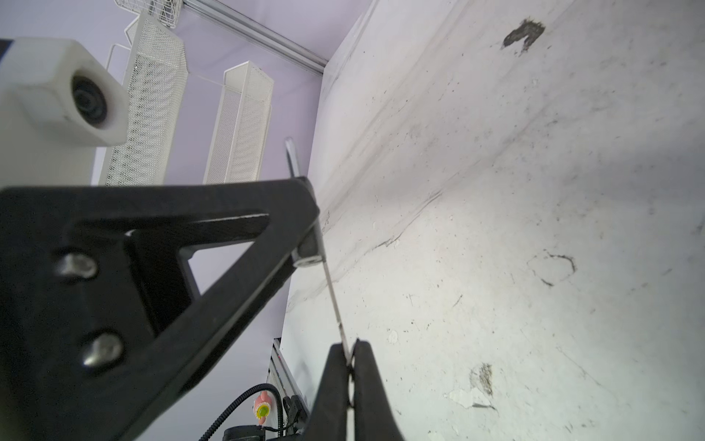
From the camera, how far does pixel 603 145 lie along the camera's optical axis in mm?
142

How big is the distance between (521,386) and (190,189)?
20.7 cm

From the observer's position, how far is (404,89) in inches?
12.91

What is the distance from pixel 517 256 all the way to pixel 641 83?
4.27 inches

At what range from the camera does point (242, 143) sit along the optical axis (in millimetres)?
485

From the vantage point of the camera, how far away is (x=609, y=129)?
0.461 feet

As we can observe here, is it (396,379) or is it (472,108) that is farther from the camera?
(396,379)

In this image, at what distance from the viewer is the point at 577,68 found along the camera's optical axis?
0.16 meters

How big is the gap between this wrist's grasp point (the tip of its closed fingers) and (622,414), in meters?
0.14

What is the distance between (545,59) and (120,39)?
28.86 inches

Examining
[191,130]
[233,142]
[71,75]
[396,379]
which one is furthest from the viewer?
[191,130]

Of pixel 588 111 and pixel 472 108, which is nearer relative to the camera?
pixel 588 111

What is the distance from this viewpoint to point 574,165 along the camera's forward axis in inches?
5.97

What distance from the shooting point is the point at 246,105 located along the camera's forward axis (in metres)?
0.49

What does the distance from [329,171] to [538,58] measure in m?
0.38

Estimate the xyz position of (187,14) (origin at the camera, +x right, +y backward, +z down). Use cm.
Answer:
(-37.8, -58.0, -43.5)

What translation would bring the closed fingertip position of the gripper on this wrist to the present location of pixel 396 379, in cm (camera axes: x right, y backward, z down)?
(4.9, -15.5, 10.6)

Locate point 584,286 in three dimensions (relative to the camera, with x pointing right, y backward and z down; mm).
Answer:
(132, -138, 38)

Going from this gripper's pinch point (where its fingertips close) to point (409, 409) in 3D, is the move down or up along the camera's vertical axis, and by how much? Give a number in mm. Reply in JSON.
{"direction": "down", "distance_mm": 118}

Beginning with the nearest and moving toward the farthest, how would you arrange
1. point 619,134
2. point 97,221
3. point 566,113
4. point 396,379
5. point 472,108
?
point 97,221, point 619,134, point 566,113, point 472,108, point 396,379

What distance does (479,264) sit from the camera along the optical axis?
0.19 meters

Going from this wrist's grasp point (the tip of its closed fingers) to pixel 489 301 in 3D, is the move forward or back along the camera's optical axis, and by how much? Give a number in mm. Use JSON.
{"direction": "forward", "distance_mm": 87}

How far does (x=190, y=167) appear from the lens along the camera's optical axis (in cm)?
56.0

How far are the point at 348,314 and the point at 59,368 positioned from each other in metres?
0.32

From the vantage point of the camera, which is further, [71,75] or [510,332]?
[510,332]

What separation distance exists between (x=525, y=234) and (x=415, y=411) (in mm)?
173

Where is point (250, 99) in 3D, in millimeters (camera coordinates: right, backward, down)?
(-195, -494, -212)
